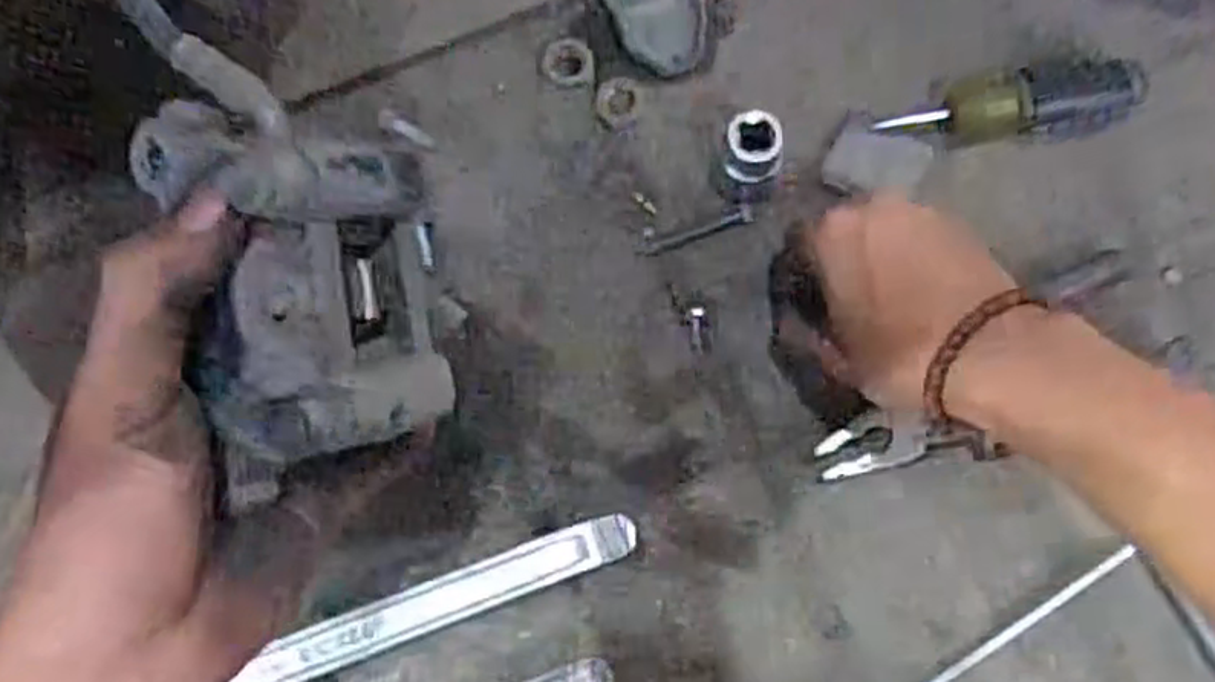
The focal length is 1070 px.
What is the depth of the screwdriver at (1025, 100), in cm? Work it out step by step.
Edges: (870, 130), (1146, 76)
True size parallel to the image plane: about 13.8 cm
Apparent size = sqrt((1146 - 870)^2 + (130 - 76)^2) = 281 px
Depth = focal length * true size / apparent size = 1070 * 13.8 / 281 = 52.5 cm
